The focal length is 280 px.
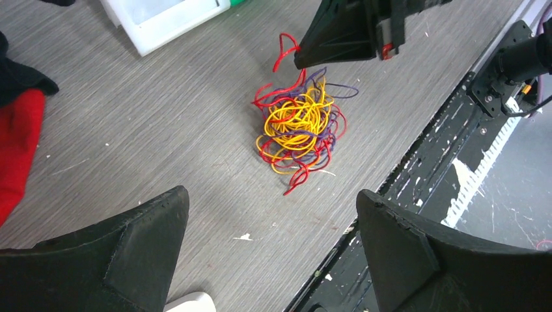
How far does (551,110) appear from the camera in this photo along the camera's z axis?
1.708 ft

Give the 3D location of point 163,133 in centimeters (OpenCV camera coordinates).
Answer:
(-13.0, -2.8, 32.6)

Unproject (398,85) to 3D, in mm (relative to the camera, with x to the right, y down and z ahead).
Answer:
(187, -111, 428)

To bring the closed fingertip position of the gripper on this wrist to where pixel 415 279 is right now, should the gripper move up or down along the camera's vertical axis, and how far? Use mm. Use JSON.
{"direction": "down", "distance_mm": 20}

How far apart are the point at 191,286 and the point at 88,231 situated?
10.61 inches

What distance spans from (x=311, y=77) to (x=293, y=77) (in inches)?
0.97

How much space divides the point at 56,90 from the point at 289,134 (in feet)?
0.832

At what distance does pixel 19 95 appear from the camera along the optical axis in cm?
26.8

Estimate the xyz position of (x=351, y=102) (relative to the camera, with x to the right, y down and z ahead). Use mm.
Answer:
(108, -79, 401)

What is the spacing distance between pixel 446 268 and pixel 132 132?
1.066 ft

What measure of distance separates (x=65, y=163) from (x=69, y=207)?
4.7 centimetres

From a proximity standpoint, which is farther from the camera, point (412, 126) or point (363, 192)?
point (412, 126)

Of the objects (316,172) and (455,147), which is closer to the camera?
(316,172)

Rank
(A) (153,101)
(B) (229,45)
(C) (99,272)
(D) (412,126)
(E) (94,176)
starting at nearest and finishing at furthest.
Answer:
(C) (99,272), (E) (94,176), (A) (153,101), (B) (229,45), (D) (412,126)

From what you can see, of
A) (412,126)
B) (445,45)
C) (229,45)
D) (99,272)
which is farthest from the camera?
(445,45)

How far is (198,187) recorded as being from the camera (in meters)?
0.332

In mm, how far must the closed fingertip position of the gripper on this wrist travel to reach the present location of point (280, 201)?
213

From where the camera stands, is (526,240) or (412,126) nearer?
(412,126)

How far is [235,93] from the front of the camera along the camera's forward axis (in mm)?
354

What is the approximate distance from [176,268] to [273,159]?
0.554 feet

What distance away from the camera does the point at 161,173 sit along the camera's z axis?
322 millimetres

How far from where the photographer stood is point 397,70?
1.411 ft

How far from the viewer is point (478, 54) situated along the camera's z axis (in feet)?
1.586

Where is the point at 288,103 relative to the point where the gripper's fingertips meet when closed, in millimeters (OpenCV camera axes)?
(17, -80, 176)

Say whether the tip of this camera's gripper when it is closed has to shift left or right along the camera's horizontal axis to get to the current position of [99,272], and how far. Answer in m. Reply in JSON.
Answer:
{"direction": "left", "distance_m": 0.044}

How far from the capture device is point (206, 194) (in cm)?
33.4

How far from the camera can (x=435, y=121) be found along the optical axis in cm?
44.6
